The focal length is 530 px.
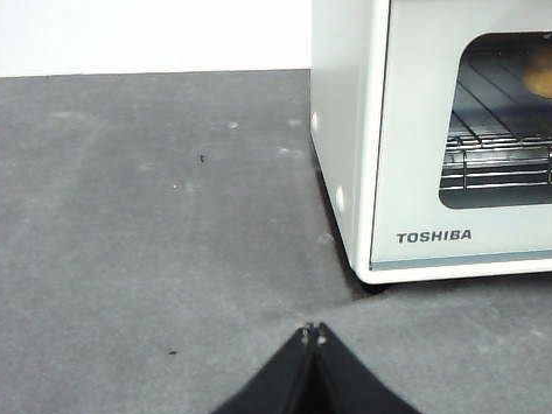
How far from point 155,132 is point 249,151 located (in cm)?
10.6

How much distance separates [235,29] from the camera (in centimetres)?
69.3

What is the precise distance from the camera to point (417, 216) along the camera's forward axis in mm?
267

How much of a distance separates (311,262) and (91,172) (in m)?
0.23

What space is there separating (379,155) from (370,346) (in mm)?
104

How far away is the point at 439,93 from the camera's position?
0.23 m

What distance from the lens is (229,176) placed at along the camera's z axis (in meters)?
0.46

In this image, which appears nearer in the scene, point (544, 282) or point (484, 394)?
point (484, 394)

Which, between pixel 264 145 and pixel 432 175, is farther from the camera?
pixel 264 145

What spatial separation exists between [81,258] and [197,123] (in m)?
0.24

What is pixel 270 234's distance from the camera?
37.7cm

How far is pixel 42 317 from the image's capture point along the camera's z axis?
31.2 cm

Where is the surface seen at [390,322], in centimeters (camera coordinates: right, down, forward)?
(6.5, 6.6, 29.4)

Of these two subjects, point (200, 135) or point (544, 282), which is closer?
point (544, 282)

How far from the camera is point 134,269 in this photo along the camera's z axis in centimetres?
34.8

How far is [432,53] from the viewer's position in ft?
0.73

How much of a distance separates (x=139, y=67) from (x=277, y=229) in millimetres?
423

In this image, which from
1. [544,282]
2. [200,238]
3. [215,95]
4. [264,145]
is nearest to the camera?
[544,282]

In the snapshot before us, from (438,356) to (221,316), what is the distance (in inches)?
4.82

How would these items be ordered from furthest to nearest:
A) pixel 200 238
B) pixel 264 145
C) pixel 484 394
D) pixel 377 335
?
pixel 264 145 > pixel 200 238 > pixel 377 335 > pixel 484 394

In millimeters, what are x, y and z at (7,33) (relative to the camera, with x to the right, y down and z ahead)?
(-325, -211, 683)

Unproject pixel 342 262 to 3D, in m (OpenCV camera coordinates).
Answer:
(0.044, 0.037, 0.344)

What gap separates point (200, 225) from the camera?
39.1cm
